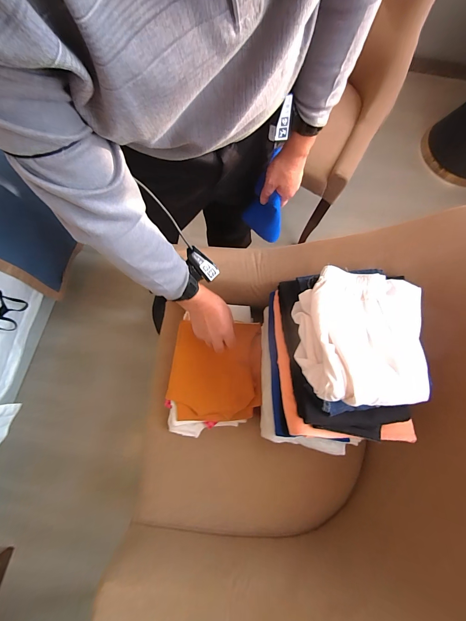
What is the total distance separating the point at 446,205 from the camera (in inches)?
59.37

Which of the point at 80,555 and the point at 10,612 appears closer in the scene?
the point at 10,612

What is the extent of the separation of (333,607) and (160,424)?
50.0 centimetres

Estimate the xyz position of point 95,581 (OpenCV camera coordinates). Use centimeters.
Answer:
(-55.3, 108.8, 110.3)

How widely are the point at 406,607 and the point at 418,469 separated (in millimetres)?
212

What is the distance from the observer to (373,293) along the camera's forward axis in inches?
17.98

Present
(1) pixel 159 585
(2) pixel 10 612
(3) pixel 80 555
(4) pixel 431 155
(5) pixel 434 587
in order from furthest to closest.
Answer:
(4) pixel 431 155
(3) pixel 80 555
(2) pixel 10 612
(1) pixel 159 585
(5) pixel 434 587

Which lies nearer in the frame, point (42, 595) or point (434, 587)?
point (434, 587)

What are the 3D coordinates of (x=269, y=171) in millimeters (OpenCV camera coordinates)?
(73, -282, 557)

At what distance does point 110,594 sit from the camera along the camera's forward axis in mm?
473

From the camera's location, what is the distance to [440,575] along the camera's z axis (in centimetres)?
43.6

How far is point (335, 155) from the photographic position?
0.931 metres

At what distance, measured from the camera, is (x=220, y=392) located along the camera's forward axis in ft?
2.106

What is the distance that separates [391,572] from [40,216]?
3.995ft

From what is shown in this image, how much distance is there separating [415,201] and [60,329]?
199.6 cm

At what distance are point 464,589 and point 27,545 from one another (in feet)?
4.321

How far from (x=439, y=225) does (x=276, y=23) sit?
0.463 metres

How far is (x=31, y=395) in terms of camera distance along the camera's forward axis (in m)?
1.105

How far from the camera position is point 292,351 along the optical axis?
48.5 centimetres

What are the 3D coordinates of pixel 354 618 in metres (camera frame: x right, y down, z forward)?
(0.199, 0.505, 0.450)

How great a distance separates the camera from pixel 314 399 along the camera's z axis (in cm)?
42.0

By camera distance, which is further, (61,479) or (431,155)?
(431,155)

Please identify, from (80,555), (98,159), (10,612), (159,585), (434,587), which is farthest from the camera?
(80,555)
